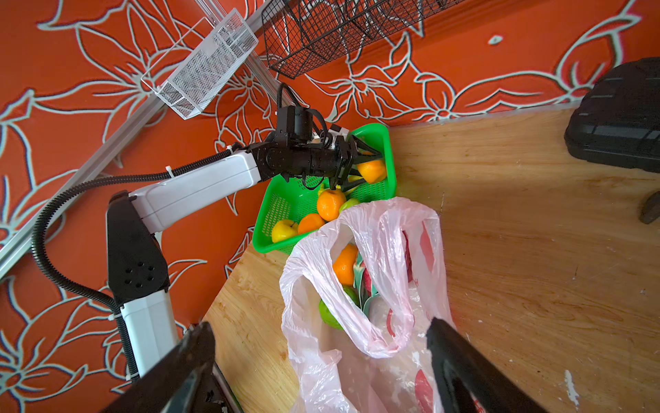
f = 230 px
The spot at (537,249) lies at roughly 32.5 centimeters from the camera.
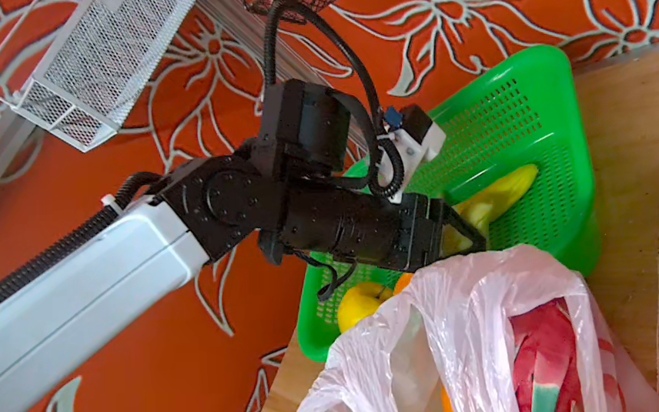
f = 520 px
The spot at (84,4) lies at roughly 60.4 centimeters from the camera.
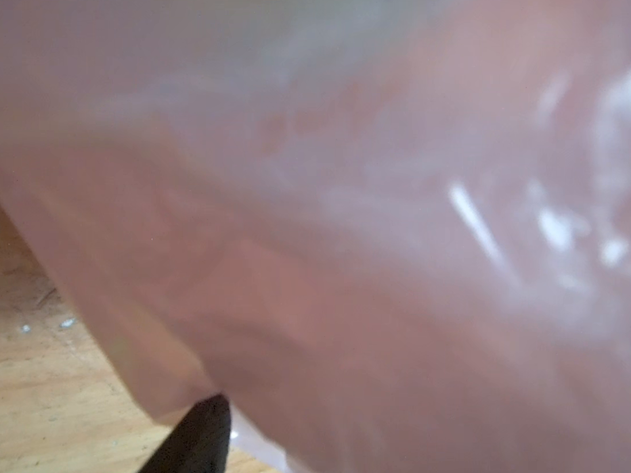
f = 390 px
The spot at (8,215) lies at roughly 10.8 centimeters from the camera.
